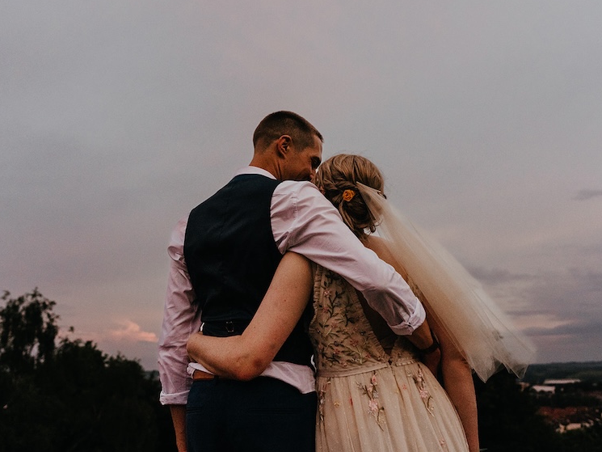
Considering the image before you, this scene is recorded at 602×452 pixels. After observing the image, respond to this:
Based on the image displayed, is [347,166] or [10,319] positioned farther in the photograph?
[10,319]

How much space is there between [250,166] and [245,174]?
12cm

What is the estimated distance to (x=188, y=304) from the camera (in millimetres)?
2739

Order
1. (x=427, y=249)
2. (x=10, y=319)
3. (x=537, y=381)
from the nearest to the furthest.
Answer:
(x=427, y=249) → (x=10, y=319) → (x=537, y=381)

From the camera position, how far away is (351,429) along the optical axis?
2.18 m

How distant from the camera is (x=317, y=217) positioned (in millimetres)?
2185

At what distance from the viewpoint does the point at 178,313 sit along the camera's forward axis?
273 centimetres

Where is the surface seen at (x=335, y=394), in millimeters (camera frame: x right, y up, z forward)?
(133, -642, 2254)

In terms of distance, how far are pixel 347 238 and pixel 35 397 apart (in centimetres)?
4009

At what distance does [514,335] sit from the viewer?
8.50ft

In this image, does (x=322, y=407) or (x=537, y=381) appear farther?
(x=537, y=381)

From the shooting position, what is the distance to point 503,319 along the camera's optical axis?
2.62 metres

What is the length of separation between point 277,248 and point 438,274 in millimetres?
715

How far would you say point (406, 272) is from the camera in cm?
251

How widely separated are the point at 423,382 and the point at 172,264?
1.22 metres

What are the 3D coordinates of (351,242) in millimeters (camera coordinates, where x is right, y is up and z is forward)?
(184, -62, 2169)

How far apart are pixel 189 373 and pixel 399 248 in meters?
1.02

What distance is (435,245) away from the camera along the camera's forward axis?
258 centimetres

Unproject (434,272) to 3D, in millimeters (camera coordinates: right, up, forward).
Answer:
(568, -200, 2503)

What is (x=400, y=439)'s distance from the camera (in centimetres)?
215

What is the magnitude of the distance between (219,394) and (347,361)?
0.50 metres

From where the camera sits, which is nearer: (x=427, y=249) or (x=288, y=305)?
(x=288, y=305)

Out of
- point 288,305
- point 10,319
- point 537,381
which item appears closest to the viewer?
point 288,305
